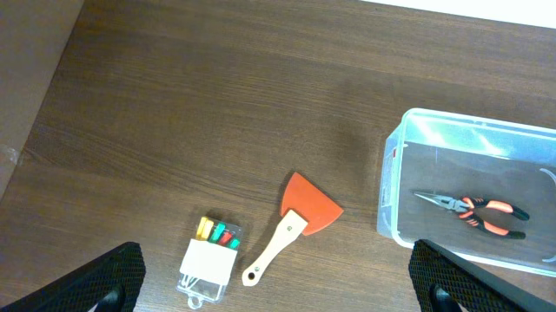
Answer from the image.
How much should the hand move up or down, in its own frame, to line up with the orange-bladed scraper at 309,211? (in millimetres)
down 198 millimeters
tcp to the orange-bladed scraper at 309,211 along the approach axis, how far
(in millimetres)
around 287 millimeters
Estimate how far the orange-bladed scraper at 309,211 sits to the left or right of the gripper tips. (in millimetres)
right 48 millimeters
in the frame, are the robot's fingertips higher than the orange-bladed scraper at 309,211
no
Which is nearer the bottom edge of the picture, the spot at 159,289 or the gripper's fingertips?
the spot at 159,289
